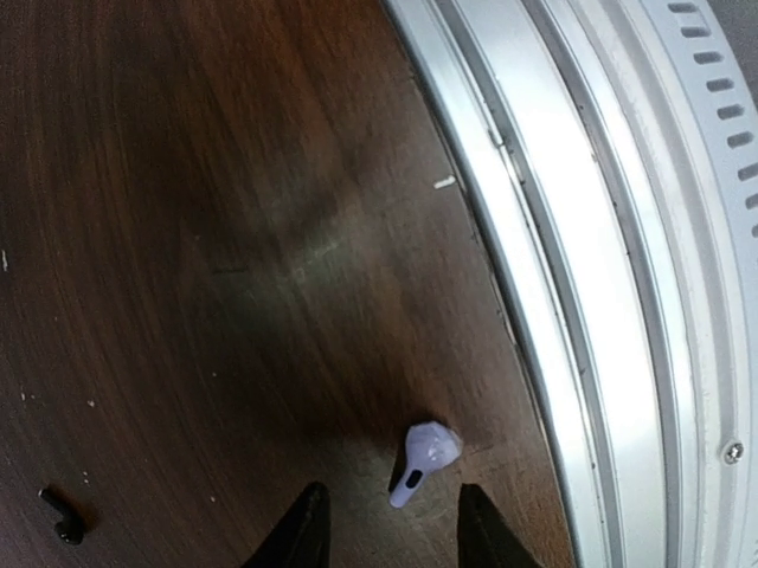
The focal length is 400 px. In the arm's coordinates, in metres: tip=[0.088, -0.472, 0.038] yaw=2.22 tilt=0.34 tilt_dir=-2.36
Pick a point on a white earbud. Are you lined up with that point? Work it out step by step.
White earbud: at (432, 446)
Going straight down, the gripper lands at: (397, 455)
Gap right in the image ~ 0.011 m
Gap up in the image ~ 0.004 m
Image right, in the arm's axes = (cos(yaw), sin(yaw)) = (cos(2.22), sin(2.22)) = (-0.605, 0.797)
Image up, in the arm's axes = (-sin(yaw), cos(yaw)) = (-0.797, -0.605)
Move = gap right * image right + gap up * image up = 0.011 * (-0.605, 0.797) + 0.004 * (-0.797, -0.605) = (-0.010, 0.006) m
Goal = tip + move = (0.088, -0.472) + (-0.010, 0.006) = (0.078, -0.466) m
Length of the move = sqrt((-0.010)**2 + 0.006**2) = 0.012 m
Lined up (within 0.02 m)? 0.012 < 0.02, so yes
